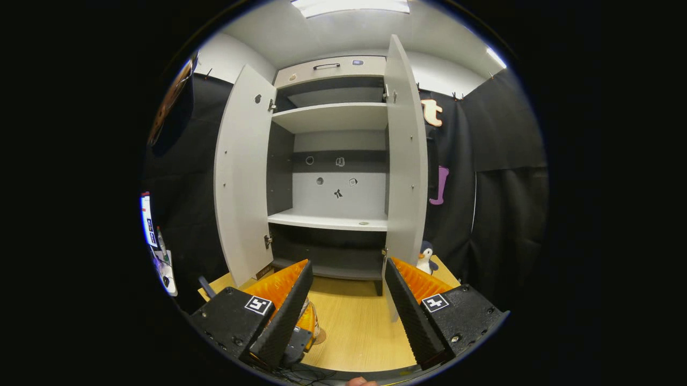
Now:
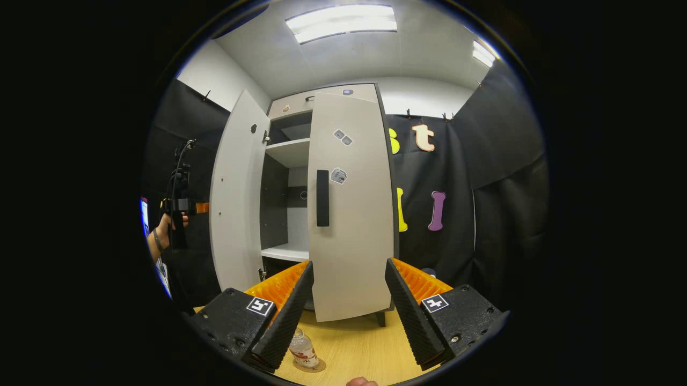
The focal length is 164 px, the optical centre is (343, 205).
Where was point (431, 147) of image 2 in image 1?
[439, 122]
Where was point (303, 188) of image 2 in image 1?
[309, 153]
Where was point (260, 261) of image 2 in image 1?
[265, 228]
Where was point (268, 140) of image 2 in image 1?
[274, 108]
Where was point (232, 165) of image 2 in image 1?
[237, 137]
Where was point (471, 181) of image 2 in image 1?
[476, 162]
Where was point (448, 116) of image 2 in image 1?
[458, 96]
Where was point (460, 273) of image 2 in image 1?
[456, 251]
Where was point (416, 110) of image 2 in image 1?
[426, 84]
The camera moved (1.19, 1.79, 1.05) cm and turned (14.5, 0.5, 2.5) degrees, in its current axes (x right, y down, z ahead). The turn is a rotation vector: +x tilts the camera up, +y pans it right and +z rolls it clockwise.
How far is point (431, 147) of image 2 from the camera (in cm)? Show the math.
Same point in image 1: (439, 122)
Lens distortion: too large to triangulate
Depth ≈ 101.1 cm
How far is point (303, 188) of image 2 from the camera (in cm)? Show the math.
Same point in image 1: (309, 153)
Lens distortion: too large to triangulate
Depth ≈ 87.8 cm
